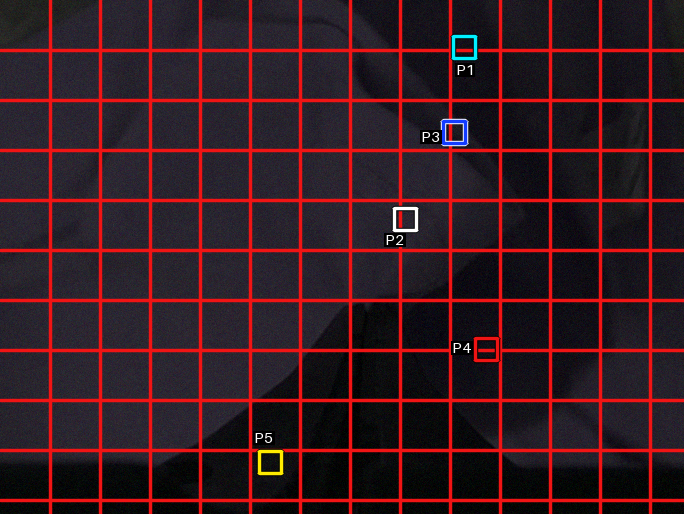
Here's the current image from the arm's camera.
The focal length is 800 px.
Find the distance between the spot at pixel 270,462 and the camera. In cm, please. 8cm
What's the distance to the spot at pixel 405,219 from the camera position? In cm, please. 18cm
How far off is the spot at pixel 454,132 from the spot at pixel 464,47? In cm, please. 3cm
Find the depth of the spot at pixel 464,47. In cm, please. 20cm
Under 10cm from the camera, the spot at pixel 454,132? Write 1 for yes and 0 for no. 0
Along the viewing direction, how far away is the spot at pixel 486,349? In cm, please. 21cm
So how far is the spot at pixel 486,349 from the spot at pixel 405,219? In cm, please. 5cm
